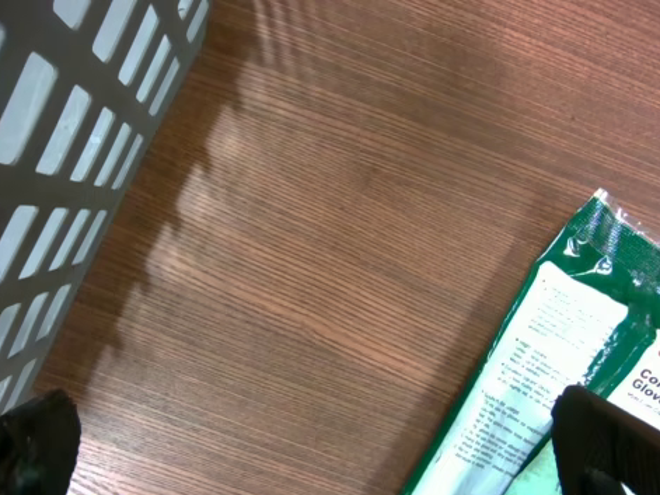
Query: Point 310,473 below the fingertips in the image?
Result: Yes.
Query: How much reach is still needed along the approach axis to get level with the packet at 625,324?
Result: 13.3 cm.
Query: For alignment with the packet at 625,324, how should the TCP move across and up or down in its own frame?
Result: 16.8 cm to the right, 7.0 cm down.
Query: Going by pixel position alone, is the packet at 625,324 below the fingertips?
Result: No.
